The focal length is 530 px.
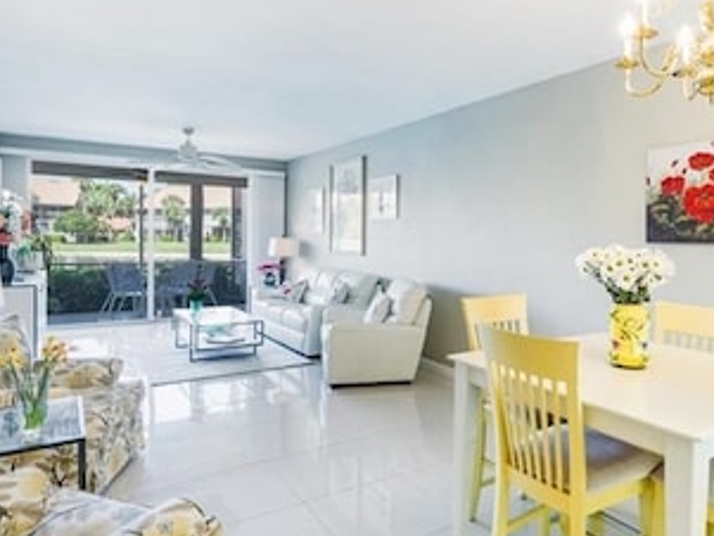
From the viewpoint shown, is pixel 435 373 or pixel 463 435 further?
pixel 435 373

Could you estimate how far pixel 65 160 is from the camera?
7651 millimetres

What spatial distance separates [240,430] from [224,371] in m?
1.56

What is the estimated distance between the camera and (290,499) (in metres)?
2.79

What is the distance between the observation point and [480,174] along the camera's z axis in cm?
450

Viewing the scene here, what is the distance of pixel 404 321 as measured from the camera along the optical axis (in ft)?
15.6

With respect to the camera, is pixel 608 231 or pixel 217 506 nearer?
pixel 217 506

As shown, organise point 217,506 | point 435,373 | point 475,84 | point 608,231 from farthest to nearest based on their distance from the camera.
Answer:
1. point 435,373
2. point 475,84
3. point 608,231
4. point 217,506

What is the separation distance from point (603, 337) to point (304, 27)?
7.83 ft

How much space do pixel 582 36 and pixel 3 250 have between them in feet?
16.3

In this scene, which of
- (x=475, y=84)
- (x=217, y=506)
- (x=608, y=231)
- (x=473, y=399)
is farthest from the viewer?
(x=475, y=84)

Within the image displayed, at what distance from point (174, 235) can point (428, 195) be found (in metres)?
4.60

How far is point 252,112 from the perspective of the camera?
5.38 meters

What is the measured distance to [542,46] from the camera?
124 inches

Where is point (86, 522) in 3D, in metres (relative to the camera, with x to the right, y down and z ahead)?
(-0.80, 0.77, 1.77)

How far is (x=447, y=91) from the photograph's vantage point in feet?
14.0

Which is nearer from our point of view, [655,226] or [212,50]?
[655,226]

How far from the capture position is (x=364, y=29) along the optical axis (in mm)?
3069

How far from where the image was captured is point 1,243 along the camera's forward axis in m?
4.64

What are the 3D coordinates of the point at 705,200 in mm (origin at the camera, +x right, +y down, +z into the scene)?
(2005, -386, 2774)

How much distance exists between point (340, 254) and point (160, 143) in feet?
9.58

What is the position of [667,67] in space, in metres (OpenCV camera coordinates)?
(1.09, -0.69, 1.68)

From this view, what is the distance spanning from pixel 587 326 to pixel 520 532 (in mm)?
1619
